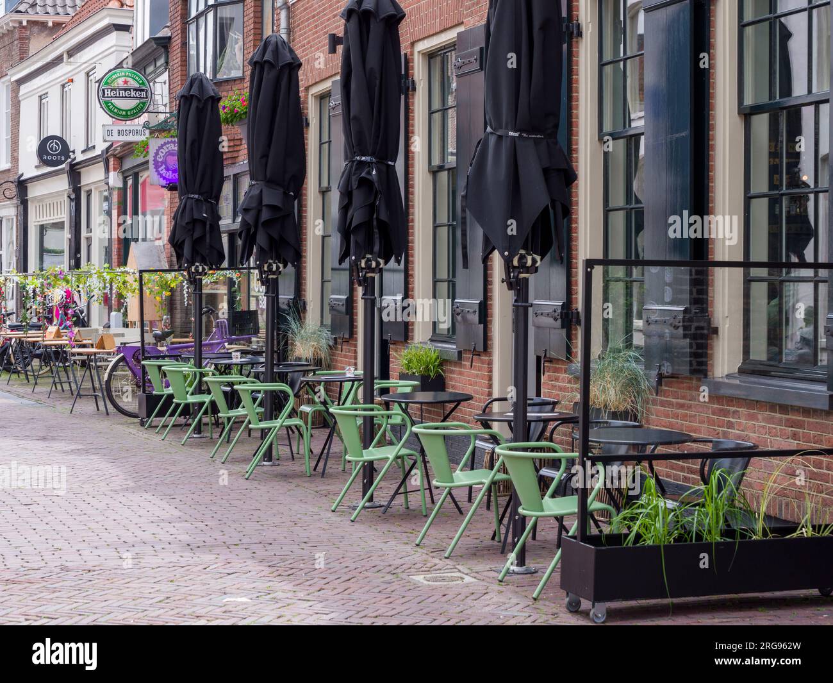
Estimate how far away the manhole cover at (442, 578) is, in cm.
694.1
